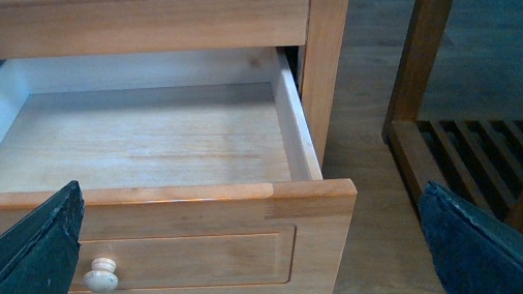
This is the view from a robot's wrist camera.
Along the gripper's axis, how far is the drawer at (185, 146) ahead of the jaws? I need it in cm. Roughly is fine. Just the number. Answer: 30
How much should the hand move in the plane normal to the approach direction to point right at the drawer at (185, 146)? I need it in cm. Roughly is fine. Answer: 4 to the left, then 21 down
